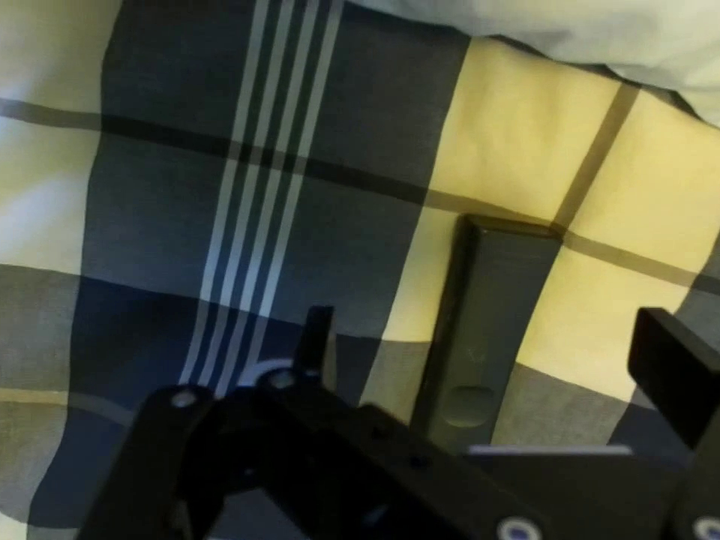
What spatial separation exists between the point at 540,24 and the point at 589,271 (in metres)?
0.138

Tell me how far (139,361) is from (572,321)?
23.5cm

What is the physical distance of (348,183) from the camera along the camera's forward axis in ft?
0.883

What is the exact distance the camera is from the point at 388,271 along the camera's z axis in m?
0.282

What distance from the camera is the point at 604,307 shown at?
11.65 inches

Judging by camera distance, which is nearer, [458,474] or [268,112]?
[458,474]

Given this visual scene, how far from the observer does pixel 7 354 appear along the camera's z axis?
297mm

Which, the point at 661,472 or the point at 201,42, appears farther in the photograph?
the point at 201,42

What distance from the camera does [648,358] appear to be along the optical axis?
0.482 feet

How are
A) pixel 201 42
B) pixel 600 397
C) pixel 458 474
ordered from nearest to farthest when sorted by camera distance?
pixel 458 474 < pixel 201 42 < pixel 600 397

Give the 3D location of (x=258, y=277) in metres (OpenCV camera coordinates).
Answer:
(-0.052, 0.004, 0.283)

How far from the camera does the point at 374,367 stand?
0.298 m

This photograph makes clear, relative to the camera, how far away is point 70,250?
0.920 ft

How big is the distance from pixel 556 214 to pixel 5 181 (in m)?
0.272

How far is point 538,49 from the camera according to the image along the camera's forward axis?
0.830 feet

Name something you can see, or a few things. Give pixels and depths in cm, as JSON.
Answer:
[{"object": "remote", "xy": [493, 299], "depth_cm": 28.2}, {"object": "white pillow", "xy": [718, 67], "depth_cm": 21.5}]

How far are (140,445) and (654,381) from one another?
0.412 feet

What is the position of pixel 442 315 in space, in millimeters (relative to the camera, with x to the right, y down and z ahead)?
(44, 24, 289)
